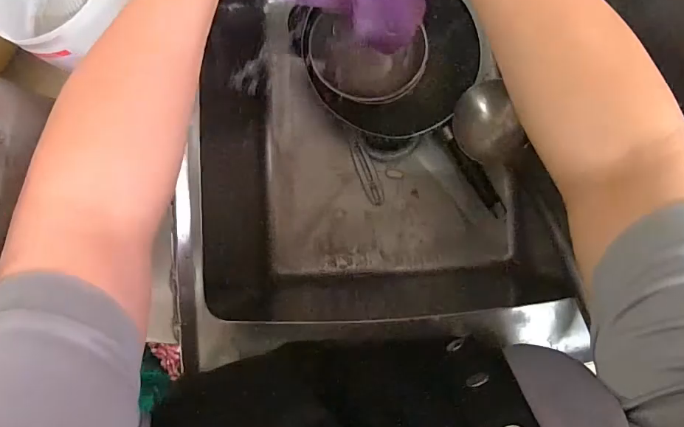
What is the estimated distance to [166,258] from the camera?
441mm

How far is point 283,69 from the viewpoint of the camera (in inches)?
28.93

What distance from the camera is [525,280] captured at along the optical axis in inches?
28.18

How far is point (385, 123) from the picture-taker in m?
0.714

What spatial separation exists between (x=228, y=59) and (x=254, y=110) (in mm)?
102

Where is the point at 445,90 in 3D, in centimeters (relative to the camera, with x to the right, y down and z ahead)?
(16.6, -18.8, 68.2)

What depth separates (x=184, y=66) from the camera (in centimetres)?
27.6

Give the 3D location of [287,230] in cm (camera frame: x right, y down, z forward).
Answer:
(-9.0, 2.8, 75.1)

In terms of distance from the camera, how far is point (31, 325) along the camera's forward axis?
173mm

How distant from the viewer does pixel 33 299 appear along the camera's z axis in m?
0.180

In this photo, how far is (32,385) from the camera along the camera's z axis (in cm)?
16.4

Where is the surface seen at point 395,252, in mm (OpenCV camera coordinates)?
(89, 65, 745)

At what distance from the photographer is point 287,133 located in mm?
749
